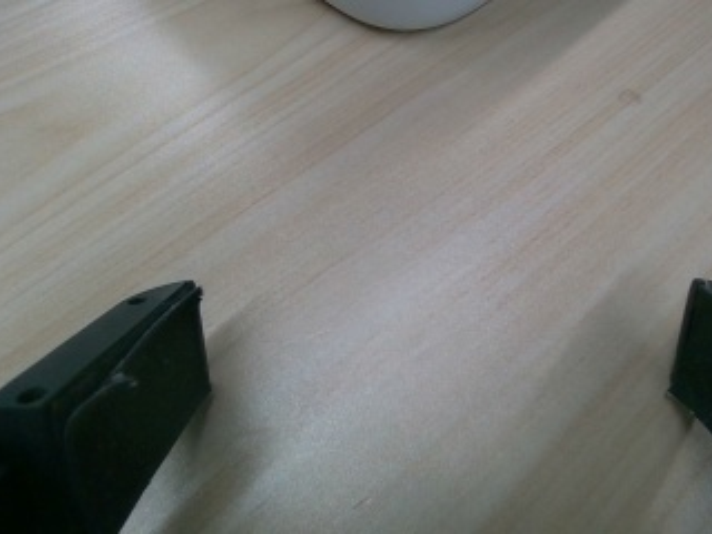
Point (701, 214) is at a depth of 11cm.
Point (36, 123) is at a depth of 13cm.
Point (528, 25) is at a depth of 14cm.
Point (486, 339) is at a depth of 10cm.
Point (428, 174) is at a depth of 12cm.
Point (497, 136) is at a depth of 12cm.
